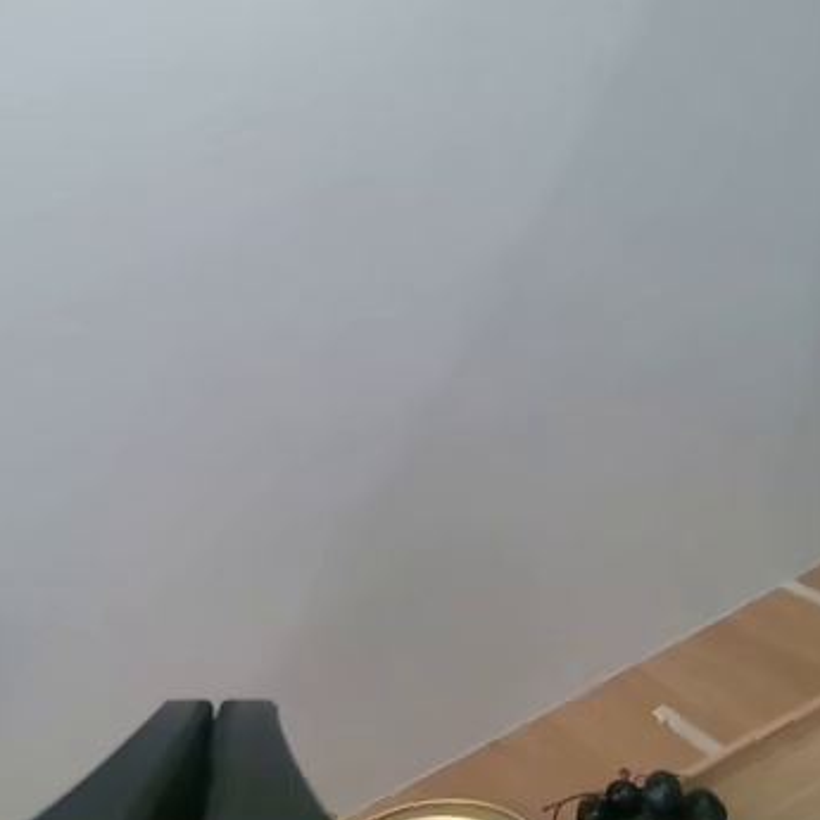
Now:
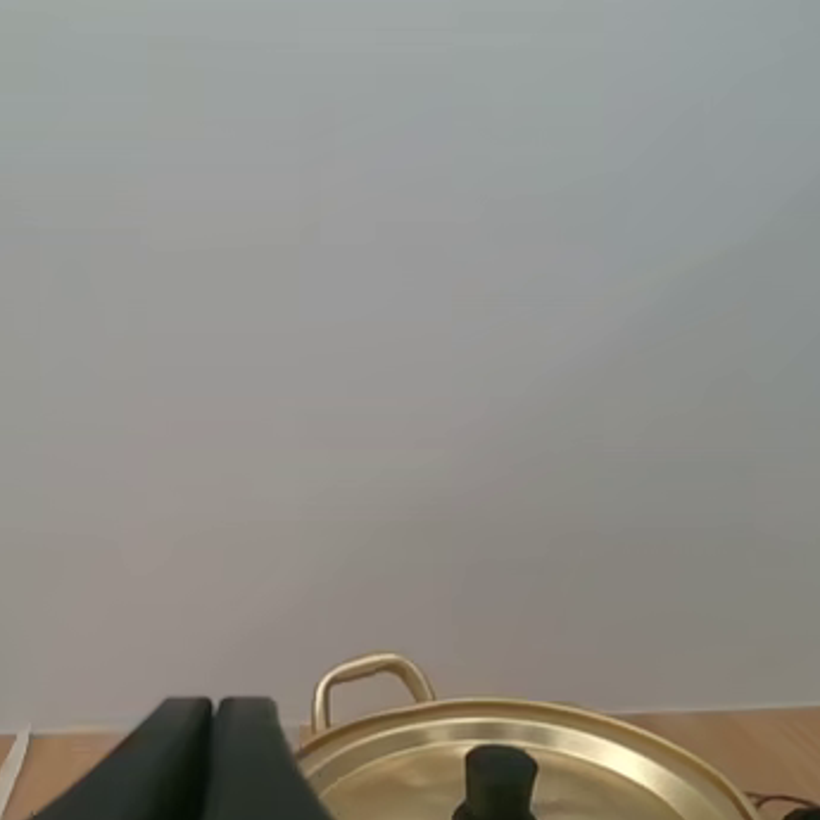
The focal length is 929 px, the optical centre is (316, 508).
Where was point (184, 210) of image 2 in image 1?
[39, 568]
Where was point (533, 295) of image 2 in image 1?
[297, 519]
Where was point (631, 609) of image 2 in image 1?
[452, 679]
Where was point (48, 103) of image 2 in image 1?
out of view
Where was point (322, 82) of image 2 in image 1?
[97, 452]
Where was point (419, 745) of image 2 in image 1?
out of view
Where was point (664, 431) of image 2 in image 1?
[421, 562]
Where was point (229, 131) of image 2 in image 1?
[48, 508]
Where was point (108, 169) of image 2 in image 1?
out of view
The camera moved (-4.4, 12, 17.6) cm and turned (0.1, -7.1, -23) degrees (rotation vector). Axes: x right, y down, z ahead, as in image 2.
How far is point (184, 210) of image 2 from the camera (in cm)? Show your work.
Match in image 1: (39, 568)
Lens distortion: small
Corrected for the turn = (39, 568) rotated by (-0.1, 7.1, 23) degrees = (156, 480)
Shift in y = 480 − 210 = 270 px
Pixels from centre = 480 − 508 = -28 px
Depth = (focal length × move down − pixels from centre × move ahead) / shift = (929 × 12 − (-28) × 17.6) / 270 = (11148 − (-492.8)) / 270 = 11640.8 / 270 = 43.1 cm
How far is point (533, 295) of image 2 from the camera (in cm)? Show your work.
Match in image 1: (297, 519)
Lens distortion: small
Corrected for the turn = (297, 519) rotated by (-0.1, 7.1, 23) degrees = (406, 535)
Shift in y = 535 − 295 = 240 px
Pixels from centre = 535 − 508 = 27 px
Depth = (focal length × move down − pixels from centre × move ahead) / shift = (929 × 12 − 27 × 17.6) / 240 = (11148 − 475.2) / 240 = 10672.8 / 240 = 44.5 cm
